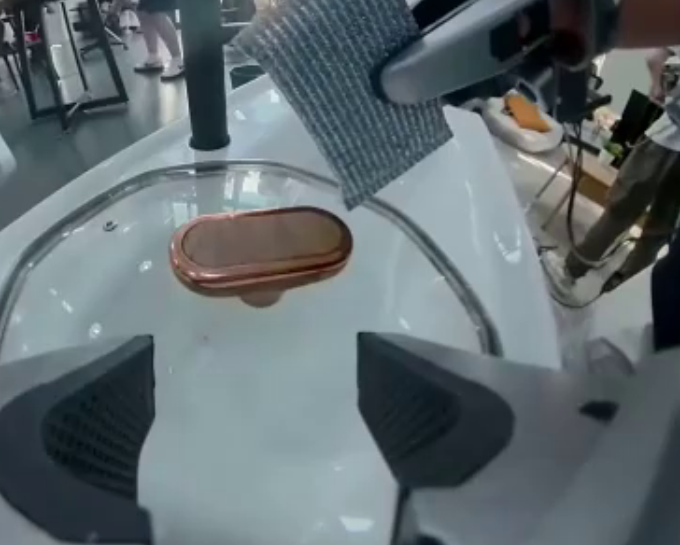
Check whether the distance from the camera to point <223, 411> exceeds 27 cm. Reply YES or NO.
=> NO
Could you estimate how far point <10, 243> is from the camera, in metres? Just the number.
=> 0.118
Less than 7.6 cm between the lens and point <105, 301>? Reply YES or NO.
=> NO
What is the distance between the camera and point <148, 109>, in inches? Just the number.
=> 49.3
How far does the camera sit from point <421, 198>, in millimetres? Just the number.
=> 274
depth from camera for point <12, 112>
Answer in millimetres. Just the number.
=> 896
